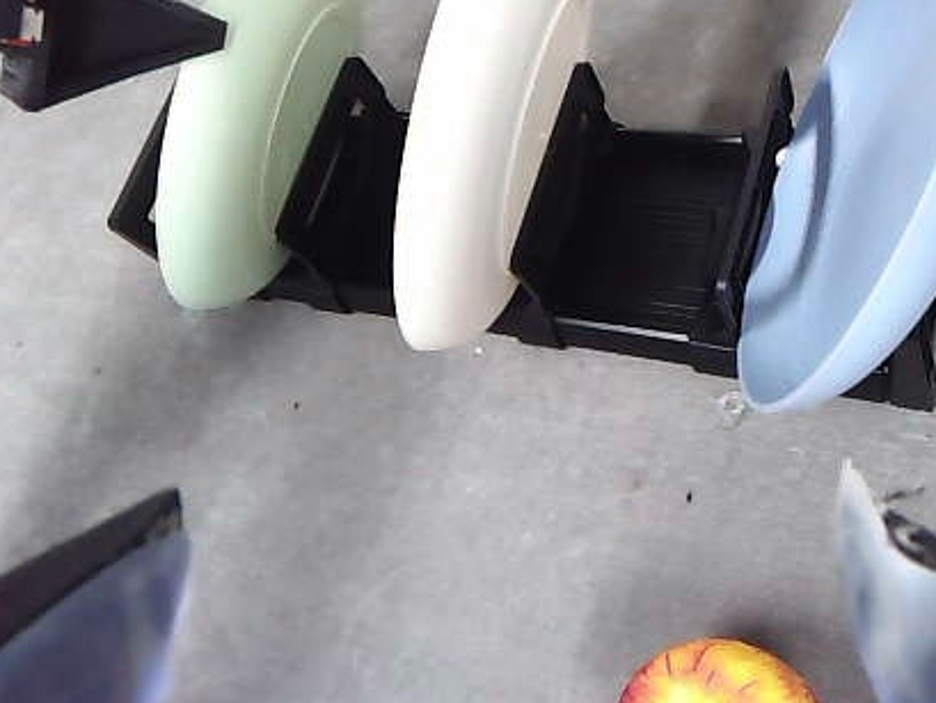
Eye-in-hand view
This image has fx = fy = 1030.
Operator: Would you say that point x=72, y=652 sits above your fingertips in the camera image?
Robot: No.
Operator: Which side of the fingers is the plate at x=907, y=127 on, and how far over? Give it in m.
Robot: Right: 0.15 m.
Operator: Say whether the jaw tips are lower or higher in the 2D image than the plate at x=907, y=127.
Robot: Lower.
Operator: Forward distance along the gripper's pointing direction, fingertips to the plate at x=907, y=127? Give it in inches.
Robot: 11 in.
